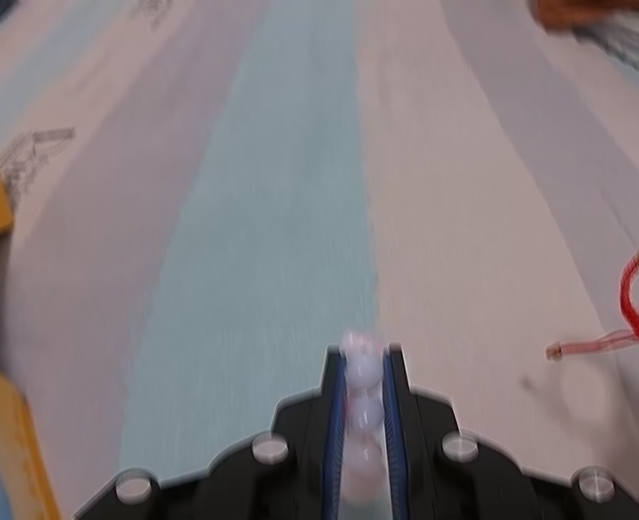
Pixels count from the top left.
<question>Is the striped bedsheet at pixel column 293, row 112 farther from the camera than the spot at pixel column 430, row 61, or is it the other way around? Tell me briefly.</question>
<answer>My answer is the spot at pixel column 430, row 61.</answer>
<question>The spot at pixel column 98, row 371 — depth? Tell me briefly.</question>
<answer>Estimated at 242 mm.</answer>
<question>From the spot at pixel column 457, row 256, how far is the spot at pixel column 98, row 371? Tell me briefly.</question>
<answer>Looks like 249 mm.</answer>
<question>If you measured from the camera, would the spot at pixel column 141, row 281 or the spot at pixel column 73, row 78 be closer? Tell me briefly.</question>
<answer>The spot at pixel column 141, row 281 is the nearer one.</answer>
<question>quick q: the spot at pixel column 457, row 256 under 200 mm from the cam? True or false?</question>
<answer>false</answer>
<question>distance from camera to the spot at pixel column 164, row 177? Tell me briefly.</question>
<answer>Maybe 368 mm.</answer>
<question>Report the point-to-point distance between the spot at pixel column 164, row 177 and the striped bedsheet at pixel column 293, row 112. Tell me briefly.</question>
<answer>I'd say 148 mm.</answer>
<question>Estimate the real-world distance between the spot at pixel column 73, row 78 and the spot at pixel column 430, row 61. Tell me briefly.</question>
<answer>Estimated: 513 mm.</answer>
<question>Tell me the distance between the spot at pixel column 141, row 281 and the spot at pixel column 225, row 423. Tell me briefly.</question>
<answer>That's roughly 121 mm.</answer>
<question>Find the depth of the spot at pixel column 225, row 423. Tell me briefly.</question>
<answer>Approximately 223 mm.</answer>
